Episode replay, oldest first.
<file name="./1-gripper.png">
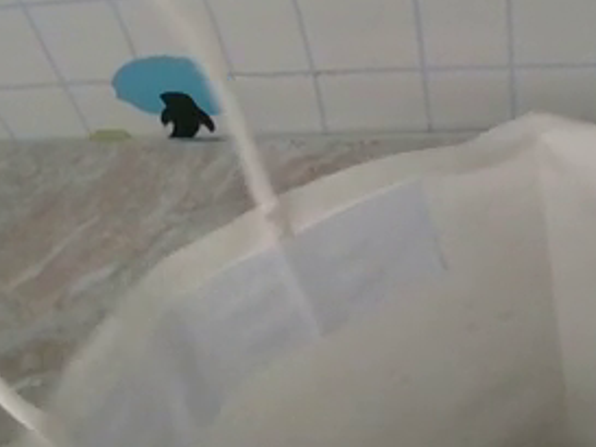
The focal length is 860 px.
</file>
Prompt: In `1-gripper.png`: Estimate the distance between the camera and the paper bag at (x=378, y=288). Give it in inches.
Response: About 9.4 inches.

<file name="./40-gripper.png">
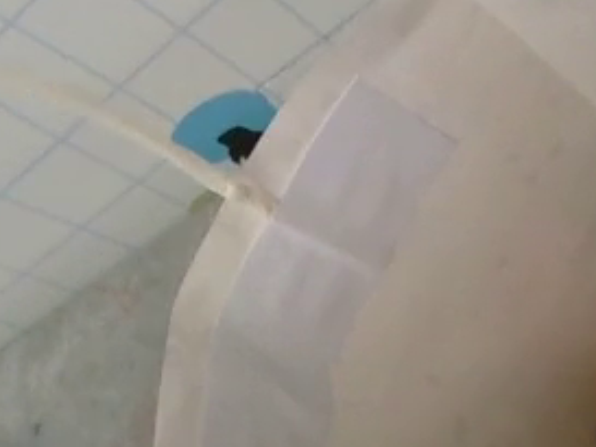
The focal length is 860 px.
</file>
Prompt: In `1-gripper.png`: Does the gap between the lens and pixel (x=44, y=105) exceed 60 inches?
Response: No.

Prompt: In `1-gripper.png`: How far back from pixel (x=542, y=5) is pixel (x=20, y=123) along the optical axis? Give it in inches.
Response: About 7.6 inches.

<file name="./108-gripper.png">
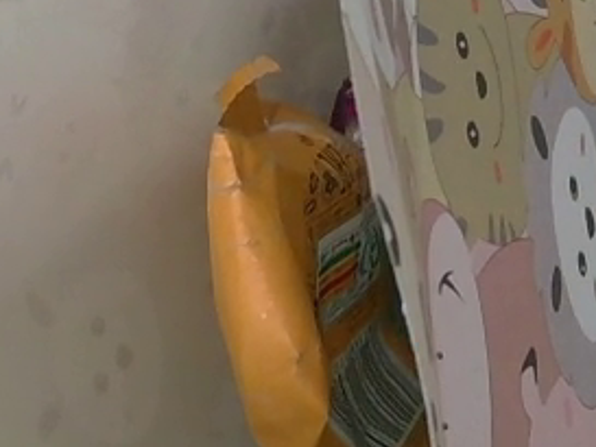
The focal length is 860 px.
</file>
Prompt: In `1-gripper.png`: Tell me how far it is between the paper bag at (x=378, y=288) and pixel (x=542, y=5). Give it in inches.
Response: About 13.6 inches.

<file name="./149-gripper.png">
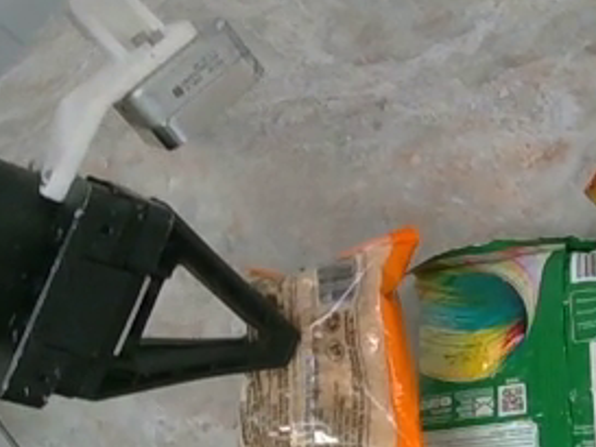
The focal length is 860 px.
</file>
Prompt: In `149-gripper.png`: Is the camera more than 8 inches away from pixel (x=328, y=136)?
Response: Yes.

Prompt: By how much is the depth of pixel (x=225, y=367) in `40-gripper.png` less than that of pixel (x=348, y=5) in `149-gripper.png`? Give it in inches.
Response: 11.5 inches.

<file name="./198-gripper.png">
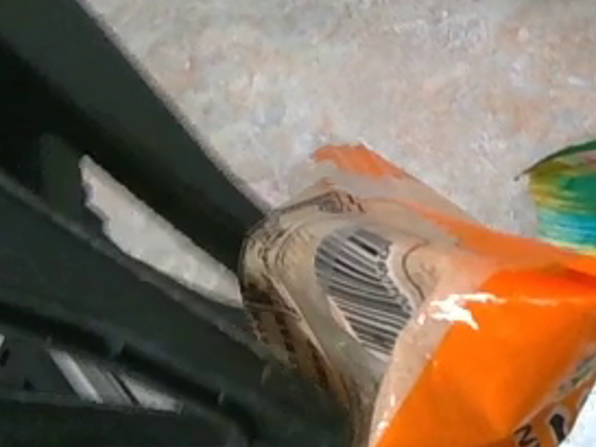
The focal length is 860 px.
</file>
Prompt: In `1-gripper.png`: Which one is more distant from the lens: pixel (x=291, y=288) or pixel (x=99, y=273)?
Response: Pixel (x=99, y=273).

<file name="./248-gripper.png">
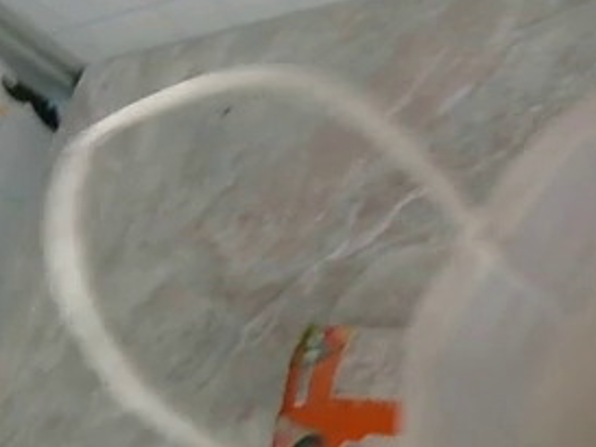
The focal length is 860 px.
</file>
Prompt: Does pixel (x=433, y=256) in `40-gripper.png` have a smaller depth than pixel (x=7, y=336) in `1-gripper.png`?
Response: Yes.

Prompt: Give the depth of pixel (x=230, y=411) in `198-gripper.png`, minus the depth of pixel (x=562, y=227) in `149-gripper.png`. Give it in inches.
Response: -10.5 inches.

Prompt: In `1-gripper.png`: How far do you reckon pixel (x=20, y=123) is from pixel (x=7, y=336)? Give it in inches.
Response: About 8.3 inches.

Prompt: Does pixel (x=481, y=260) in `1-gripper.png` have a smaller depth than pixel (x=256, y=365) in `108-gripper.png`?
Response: No.

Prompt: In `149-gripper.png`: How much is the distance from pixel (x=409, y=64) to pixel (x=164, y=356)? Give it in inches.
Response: About 9.1 inches.

